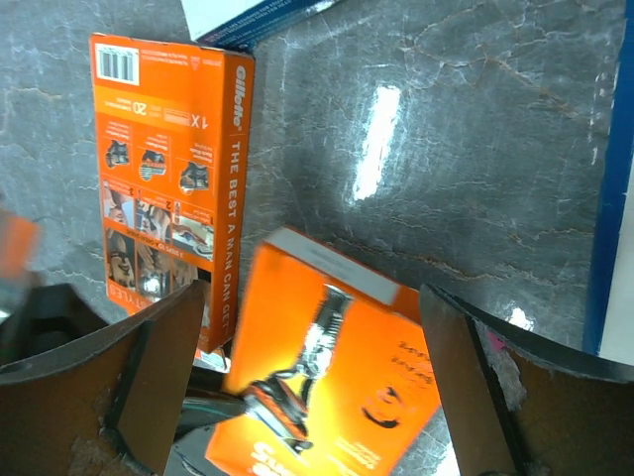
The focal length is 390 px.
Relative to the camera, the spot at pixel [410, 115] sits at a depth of 169 mm.
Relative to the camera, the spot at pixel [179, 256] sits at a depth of 229 mm.
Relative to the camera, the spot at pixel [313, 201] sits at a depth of 204 mm.
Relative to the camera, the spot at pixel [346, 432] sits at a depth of 195 mm.
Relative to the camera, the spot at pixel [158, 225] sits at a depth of 230 mm.
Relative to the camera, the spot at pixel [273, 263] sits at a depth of 176 mm.
